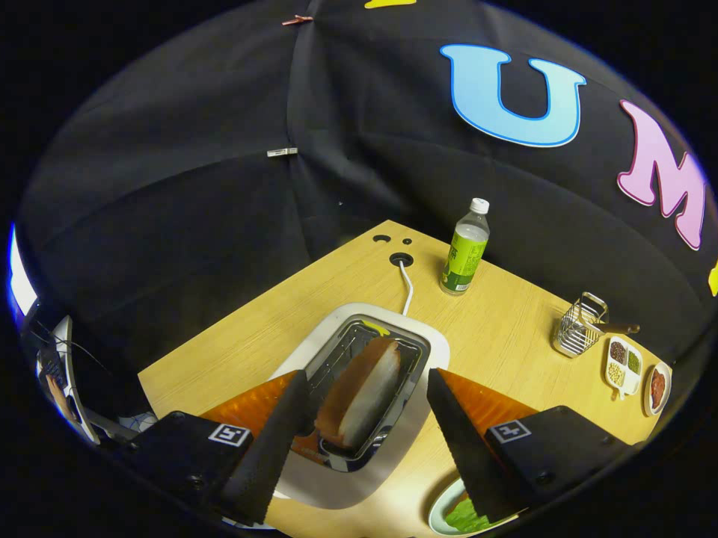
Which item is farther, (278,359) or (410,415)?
(278,359)

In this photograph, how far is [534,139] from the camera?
342 mm

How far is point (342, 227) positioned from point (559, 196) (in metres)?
0.727

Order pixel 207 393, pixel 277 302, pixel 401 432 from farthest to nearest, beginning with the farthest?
pixel 277 302
pixel 207 393
pixel 401 432

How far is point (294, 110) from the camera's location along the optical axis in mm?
585

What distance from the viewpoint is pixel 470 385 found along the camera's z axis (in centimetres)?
10.7

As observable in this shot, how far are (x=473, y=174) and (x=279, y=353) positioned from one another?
590 mm

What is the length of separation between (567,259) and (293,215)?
0.837 m

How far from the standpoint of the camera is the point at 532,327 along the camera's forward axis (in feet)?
1.257

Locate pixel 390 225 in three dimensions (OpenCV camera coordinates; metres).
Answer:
(0.094, -0.151, 0.721)

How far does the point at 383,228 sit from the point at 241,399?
653 millimetres

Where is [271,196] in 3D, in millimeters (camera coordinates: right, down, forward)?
(-280, -264, 716)

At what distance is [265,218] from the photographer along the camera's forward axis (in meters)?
0.739

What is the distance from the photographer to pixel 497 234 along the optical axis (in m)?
0.538

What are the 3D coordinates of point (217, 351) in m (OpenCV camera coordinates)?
(-0.246, 0.158, 0.348)

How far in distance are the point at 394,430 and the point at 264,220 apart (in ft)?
2.485

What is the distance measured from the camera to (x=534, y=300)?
448 mm

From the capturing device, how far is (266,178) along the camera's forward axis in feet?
2.201

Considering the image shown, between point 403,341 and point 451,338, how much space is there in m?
0.226

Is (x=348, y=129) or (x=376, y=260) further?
(x=348, y=129)

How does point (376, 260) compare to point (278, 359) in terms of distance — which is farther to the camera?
point (376, 260)

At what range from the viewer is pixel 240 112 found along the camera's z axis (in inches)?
19.05

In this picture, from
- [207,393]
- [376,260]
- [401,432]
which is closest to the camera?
[401,432]
